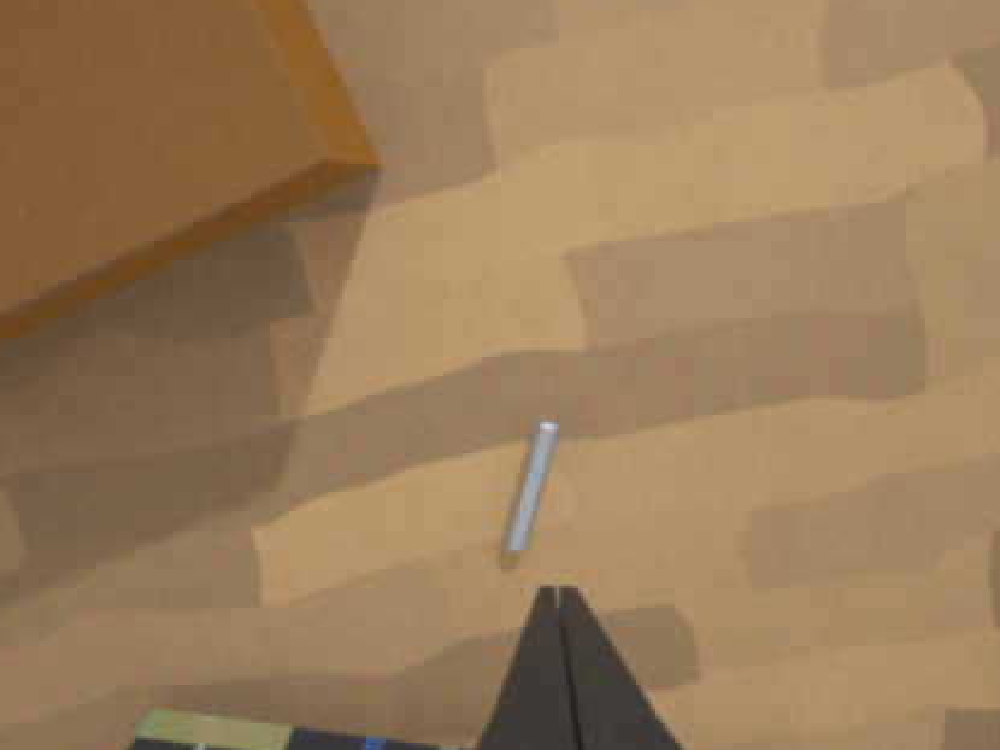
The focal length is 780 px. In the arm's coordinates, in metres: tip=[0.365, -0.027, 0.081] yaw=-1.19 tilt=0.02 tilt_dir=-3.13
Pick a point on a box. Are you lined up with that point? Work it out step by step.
Box: at (3, 61)
Going straight down, the gripper lands at: (539, 412)
Offset right in the image ≈ -0.128 m
Offset up in the image ≈ 0.104 m
Image right, in the arm's axes = (cos(yaw), sin(yaw)) = (cos(-1.19), sin(-1.19)) = (0.372, -0.928)
Image up, in the arm's axes = (-sin(yaw), cos(yaw)) = (0.928, 0.372)
Move = offset right × image right + offset up × image up = -0.128 × (0.372, -0.928) + 0.104 × (0.928, 0.372) = (0.049, 0.157) m
Goal = tip + move = (0.365, -0.027) + (0.049, 0.157) = (0.414, 0.130) m
Length of the move = √(0.049² + 0.157²) = 0.164 m
Lined up (within 0.02 m)? 0.164 ≥ 0.02, so no
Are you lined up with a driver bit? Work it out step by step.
Driver bit: at (531, 485)
Going straight down, the gripper lands at: (539, 412)
Offset right in the image ≈ -0.002 m
Offset up in the image ≈ -0.024 m
Image right, in the arm's axes = (cos(yaw), sin(yaw)) = (cos(-1.19), sin(-1.19)) = (0.372, -0.928)
Image up, in the arm's axes = (-sin(yaw), cos(yaw)) = (0.928, 0.372)
Move = offset right × image right + offset up × image up = -0.002 × (0.372, -0.928) + (-0.024) × (0.928, 0.372) = (-0.023, -0.007) m
Goal = tip + move = (0.365, -0.027) + (-0.023, -0.007) = (0.342, -0.034) m
Length of the move = √((-0.023)² + (-0.007)²) = 0.024 m
Lined up (within 0.02 m)? 0.024 ≥ 0.02, so no
